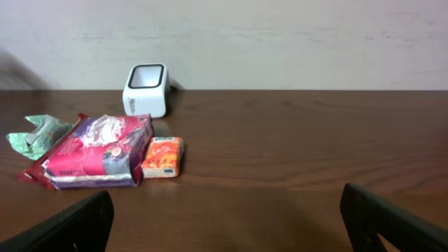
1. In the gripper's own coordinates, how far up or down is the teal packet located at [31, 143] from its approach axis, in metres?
down: 0.105m
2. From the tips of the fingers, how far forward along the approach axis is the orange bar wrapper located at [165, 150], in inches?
8.8in
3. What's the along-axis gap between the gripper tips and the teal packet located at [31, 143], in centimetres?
24.0cm
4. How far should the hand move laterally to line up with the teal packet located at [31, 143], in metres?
left: 0.305m
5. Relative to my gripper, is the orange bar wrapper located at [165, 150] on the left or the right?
left
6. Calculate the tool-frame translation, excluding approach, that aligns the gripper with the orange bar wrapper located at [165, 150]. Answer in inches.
left: 3.4in / down: 4.2in
